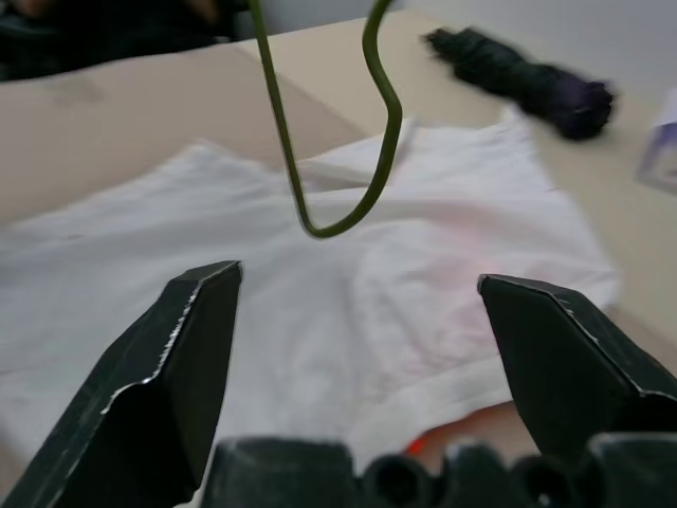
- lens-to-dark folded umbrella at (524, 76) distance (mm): 494
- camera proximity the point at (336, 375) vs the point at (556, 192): point at (336, 375)
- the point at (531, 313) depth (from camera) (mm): 81
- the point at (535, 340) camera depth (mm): 78
